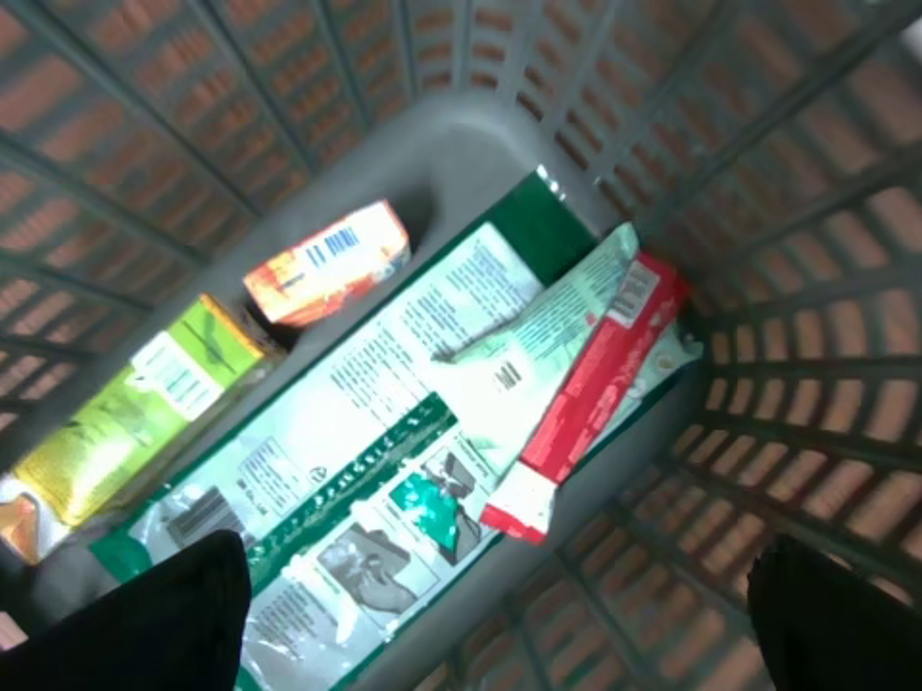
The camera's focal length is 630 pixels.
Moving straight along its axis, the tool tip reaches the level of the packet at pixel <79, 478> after 14.1 centimeters.
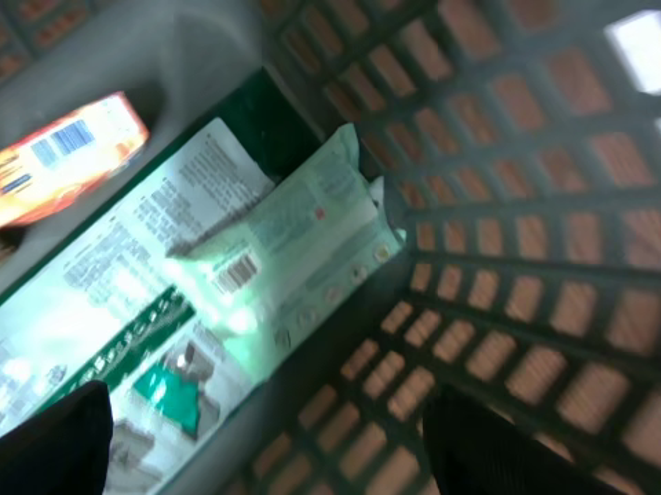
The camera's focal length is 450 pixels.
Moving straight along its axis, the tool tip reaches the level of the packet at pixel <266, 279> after 13.4 centimeters.
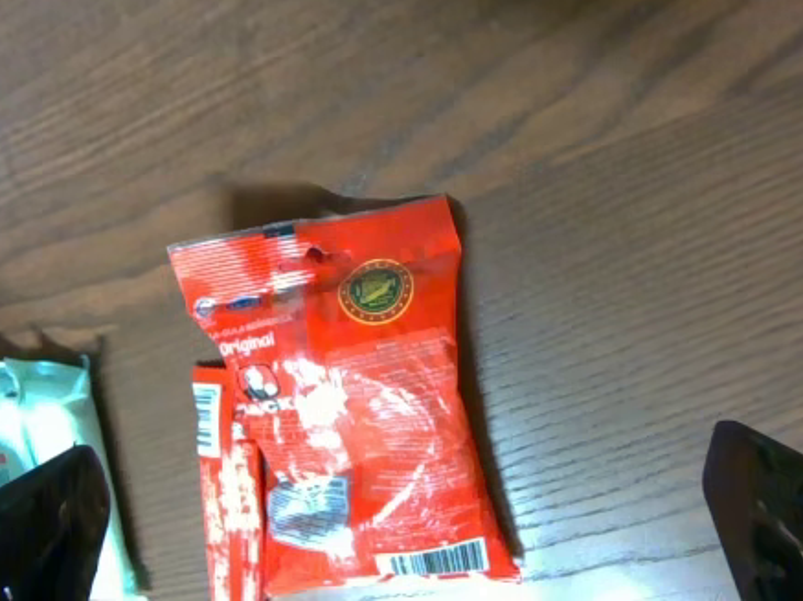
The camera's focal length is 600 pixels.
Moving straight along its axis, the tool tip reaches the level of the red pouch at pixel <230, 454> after 13.8 centimeters.
